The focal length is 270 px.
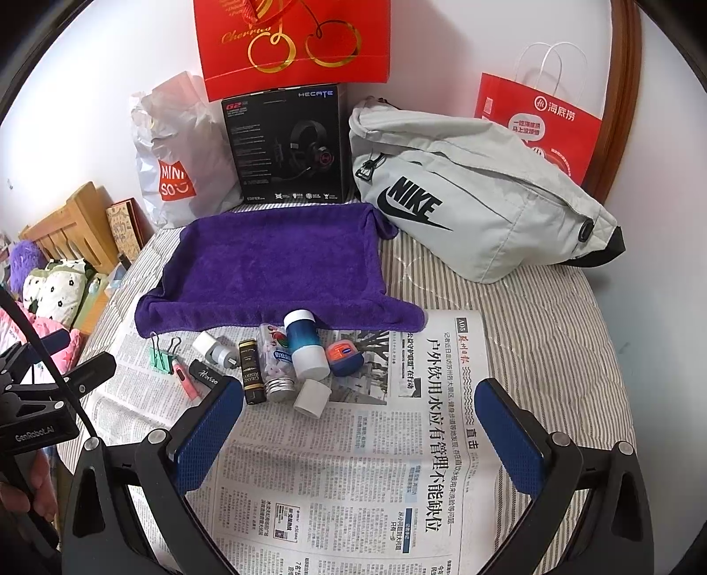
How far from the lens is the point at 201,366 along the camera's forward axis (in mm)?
274

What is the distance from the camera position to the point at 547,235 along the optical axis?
0.255 meters

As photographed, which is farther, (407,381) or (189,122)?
(189,122)

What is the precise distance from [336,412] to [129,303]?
40.6 cm

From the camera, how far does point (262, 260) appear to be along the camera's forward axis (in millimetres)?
390

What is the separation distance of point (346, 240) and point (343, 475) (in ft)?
1.050

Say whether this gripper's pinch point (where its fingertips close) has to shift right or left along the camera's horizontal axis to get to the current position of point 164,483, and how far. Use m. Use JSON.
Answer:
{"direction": "left", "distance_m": 0.050}

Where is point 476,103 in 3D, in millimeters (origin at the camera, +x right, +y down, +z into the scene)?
(212, -356, 361)

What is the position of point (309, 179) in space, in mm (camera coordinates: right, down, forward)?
(-90, -220, 454)

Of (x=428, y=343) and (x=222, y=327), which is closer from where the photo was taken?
(x=428, y=343)

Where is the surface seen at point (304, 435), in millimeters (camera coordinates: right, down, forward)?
(-53, 131, 237)

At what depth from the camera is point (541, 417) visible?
0.238 m

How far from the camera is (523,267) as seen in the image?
0.383 m

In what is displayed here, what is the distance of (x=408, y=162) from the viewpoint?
0.361 metres

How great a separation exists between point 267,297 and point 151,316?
0.178 metres

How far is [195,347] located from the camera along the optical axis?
27.7 cm

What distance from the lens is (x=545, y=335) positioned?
30.2 cm

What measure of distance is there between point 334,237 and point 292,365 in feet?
0.738

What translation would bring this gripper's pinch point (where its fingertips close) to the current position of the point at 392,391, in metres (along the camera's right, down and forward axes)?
(0.034, 0.057, 0.139)

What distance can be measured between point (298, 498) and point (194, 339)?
238 millimetres

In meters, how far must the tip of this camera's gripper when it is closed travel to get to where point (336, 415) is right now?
0.148

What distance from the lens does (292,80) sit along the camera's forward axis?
0.997 feet

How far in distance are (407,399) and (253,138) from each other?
465 mm

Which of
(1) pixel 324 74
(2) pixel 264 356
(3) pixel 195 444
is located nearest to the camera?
(3) pixel 195 444

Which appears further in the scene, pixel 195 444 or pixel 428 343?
pixel 428 343

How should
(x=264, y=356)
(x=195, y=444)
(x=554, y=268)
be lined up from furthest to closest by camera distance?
(x=554, y=268) > (x=264, y=356) > (x=195, y=444)

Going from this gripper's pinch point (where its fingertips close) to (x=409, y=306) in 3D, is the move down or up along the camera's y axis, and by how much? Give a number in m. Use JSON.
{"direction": "up", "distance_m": 0.031}
